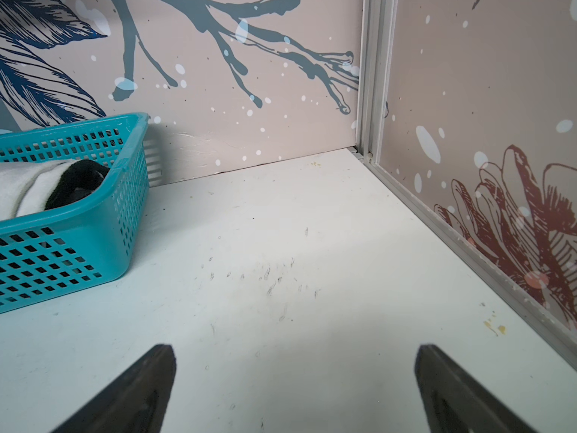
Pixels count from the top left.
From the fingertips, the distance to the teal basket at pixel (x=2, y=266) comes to 284 millimetres.
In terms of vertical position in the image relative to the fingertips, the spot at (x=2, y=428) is further down.
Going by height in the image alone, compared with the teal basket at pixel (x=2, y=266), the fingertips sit lower.
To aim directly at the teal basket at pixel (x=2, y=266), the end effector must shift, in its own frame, down.
